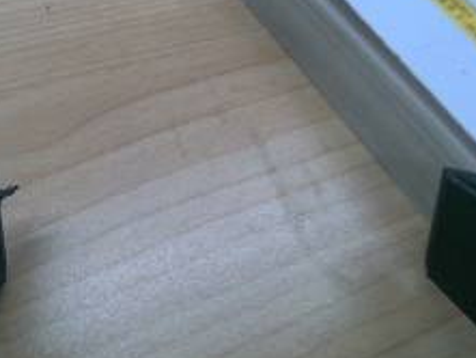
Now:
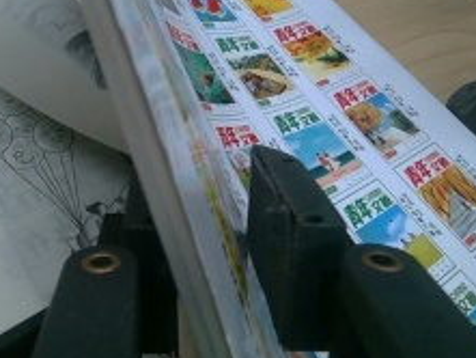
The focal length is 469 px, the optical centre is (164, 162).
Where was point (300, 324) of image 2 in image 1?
out of view
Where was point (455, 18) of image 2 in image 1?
out of view
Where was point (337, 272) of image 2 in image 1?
on the gripper
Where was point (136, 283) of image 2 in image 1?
on the gripper
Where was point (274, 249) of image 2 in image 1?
on the gripper
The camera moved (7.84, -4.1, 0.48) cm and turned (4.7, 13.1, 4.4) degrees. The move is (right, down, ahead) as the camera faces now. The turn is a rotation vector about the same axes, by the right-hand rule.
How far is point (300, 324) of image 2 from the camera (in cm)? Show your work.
Same point in image 1: out of view, so can't triangulate
Depth ~ 7.7 cm
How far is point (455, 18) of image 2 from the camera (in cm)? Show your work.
Same point in image 1: out of view, so can't triangulate
Depth ~ 25.4 cm
